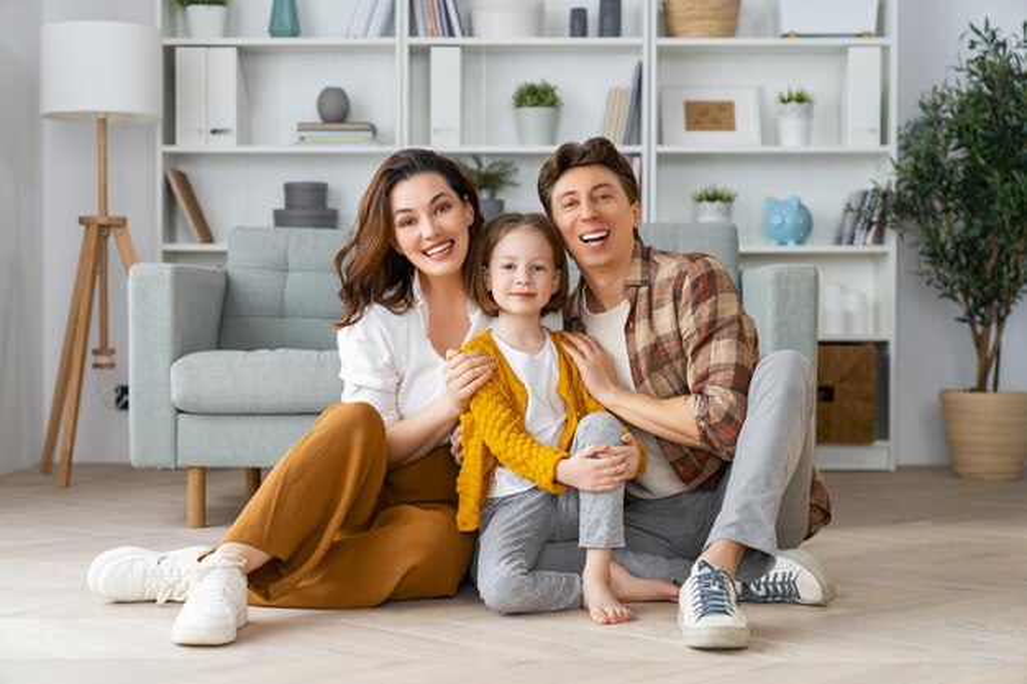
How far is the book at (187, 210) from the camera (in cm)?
481.6
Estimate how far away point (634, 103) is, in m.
4.832
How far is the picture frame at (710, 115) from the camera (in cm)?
495.3
